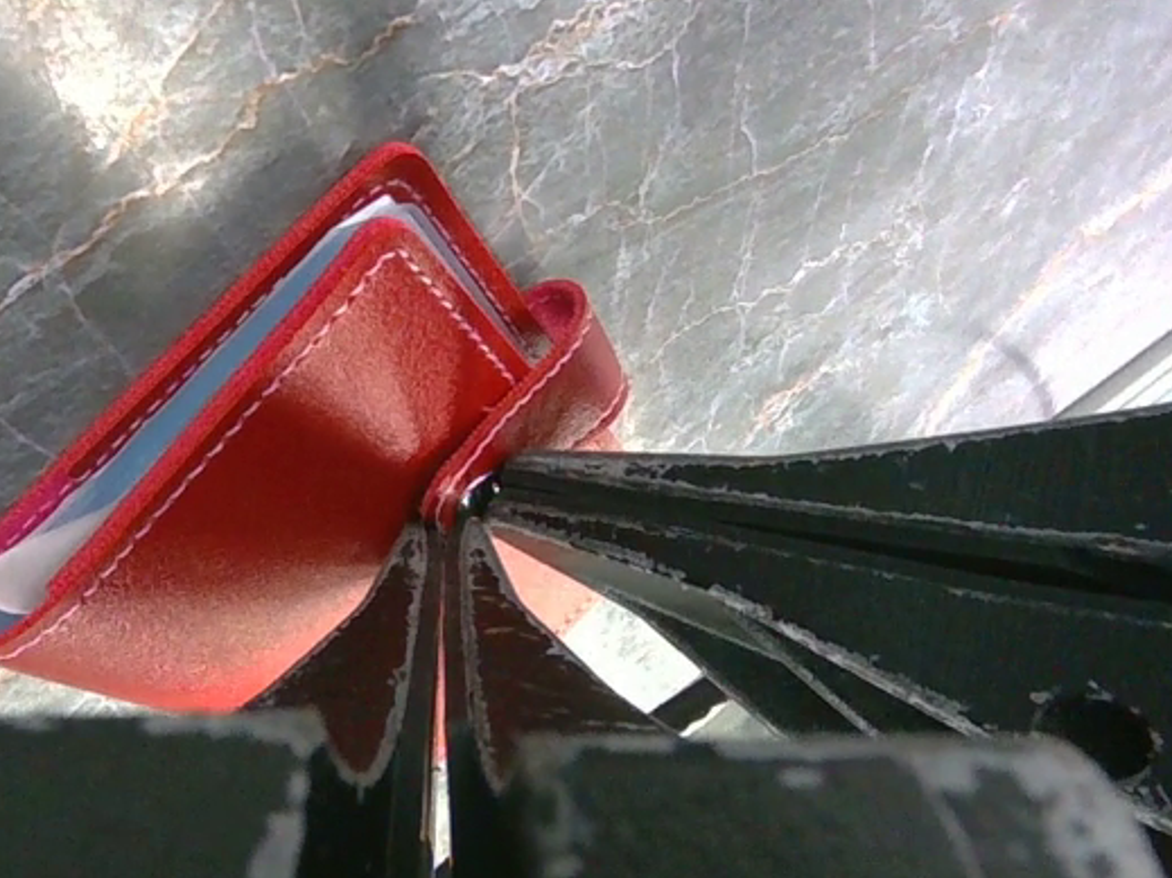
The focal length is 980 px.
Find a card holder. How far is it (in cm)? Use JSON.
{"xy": [375, 369], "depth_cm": 12.1}
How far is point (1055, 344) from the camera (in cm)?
34.6
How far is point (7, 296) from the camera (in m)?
0.10
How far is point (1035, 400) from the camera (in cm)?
37.5
